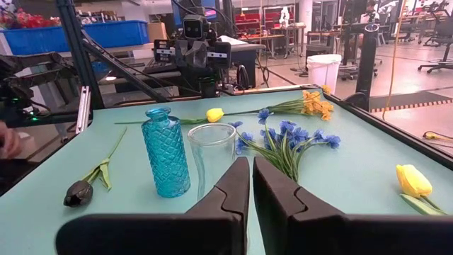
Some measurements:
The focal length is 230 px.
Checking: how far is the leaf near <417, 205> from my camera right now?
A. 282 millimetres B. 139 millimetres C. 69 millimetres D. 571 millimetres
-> A.
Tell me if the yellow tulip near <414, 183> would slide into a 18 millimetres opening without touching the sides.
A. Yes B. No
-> B.
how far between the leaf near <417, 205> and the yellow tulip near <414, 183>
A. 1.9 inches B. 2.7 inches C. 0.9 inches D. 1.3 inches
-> D.
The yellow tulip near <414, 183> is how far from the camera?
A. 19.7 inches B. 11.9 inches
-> B.
